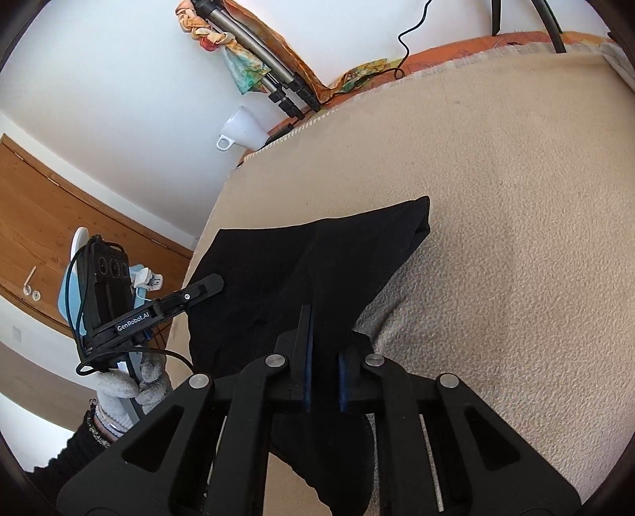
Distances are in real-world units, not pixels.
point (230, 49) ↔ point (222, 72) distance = 0.137 meters
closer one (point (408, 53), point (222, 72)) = Point (408, 53)
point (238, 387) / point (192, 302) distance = 0.168 meters
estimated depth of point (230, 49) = 0.271 meters
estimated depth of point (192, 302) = 0.200 meters
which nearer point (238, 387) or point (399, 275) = Point (238, 387)
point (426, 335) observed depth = 0.123 meters
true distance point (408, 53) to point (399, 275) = 0.349 meters
